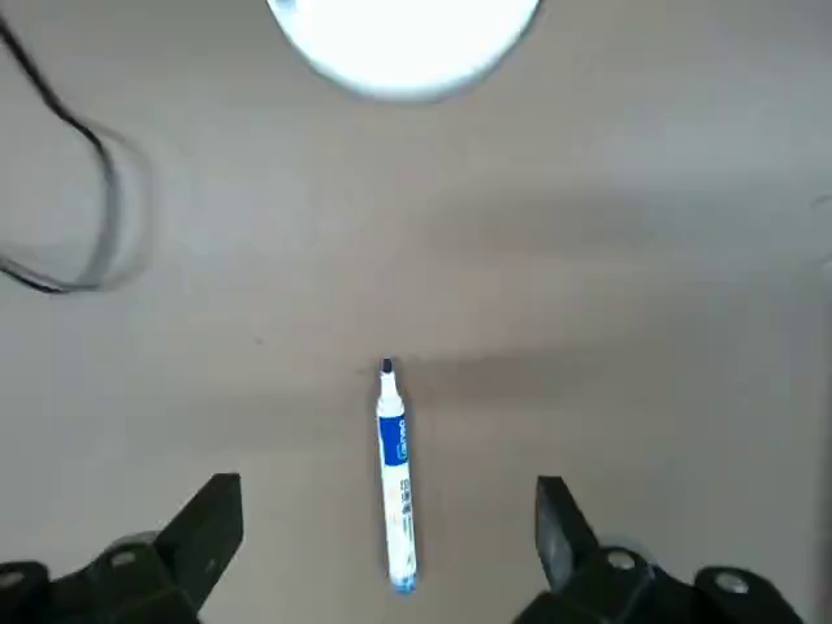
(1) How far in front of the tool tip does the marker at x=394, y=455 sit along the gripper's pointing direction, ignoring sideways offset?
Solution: Looks like 0.113 m.
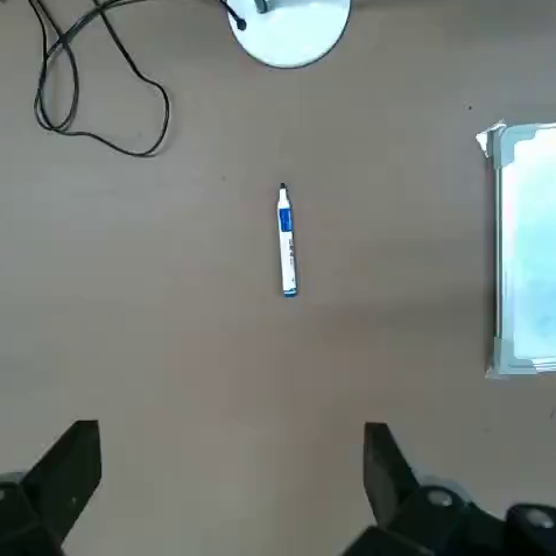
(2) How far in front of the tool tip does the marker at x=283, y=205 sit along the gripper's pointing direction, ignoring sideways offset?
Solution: Looks like 0.398 m.
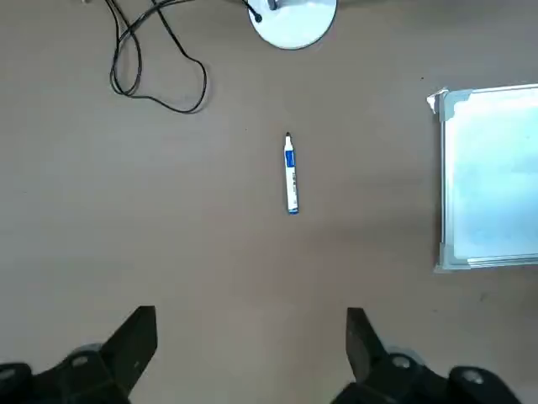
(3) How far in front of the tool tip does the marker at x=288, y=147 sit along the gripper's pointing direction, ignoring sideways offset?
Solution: Looks like 0.401 m.
